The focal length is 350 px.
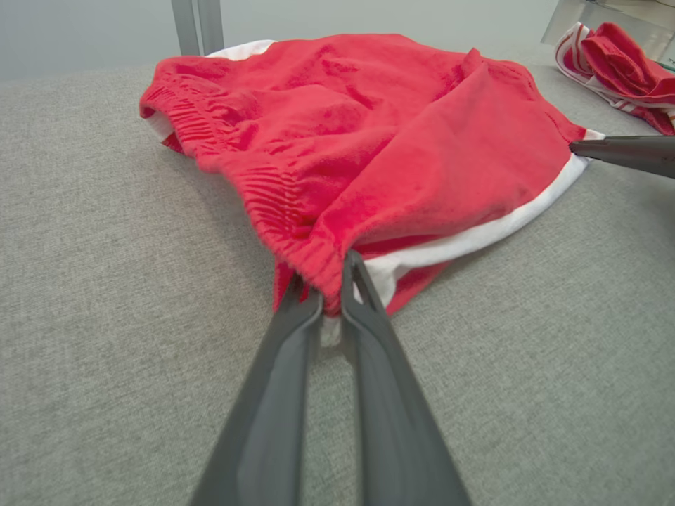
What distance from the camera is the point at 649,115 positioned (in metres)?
0.337

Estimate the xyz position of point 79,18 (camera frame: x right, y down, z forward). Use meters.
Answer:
(-0.397, -0.362, 0.478)

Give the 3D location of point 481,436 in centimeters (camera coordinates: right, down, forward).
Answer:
(5.5, 7.1, 13.6)

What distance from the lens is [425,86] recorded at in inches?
10.76

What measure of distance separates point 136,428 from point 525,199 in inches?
8.72

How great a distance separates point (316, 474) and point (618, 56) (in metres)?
0.456

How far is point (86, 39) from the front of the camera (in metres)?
0.500

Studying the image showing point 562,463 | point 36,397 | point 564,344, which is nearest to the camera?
point 36,397

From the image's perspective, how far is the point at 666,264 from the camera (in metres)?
0.214

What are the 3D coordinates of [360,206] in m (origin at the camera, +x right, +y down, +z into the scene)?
(0.008, -0.017, 0.122)

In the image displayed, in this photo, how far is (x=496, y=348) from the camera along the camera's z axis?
0.518 feet

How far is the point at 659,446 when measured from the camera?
14.8 cm

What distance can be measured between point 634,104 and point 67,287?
0.490m

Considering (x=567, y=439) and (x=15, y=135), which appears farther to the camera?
(x=15, y=135)

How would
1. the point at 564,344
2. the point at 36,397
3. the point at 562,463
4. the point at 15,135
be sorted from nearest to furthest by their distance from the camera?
1. the point at 36,397
2. the point at 562,463
3. the point at 564,344
4. the point at 15,135

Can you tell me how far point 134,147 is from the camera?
205 millimetres

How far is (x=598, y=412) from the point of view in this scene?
151 mm

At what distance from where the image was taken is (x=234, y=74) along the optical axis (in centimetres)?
25.5

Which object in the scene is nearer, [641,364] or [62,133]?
[641,364]

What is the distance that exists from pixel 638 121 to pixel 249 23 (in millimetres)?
601

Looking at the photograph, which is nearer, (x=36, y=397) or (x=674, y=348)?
(x=36, y=397)

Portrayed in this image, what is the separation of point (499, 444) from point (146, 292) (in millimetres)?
156

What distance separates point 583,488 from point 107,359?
0.188m
